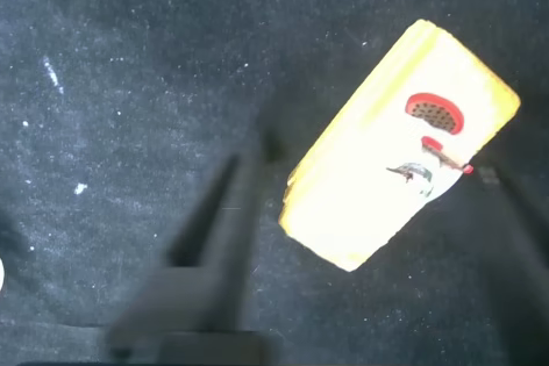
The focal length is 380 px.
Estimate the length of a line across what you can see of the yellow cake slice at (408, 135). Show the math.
True size: about 6.3 cm
Endpoints: (312, 251), (475, 55)
Apparent size = sqrt((475 - 312)^2 + (251 - 55)^2) = 255 px
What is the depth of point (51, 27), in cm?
10.8
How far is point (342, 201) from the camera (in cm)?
9.7
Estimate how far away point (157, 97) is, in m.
0.117
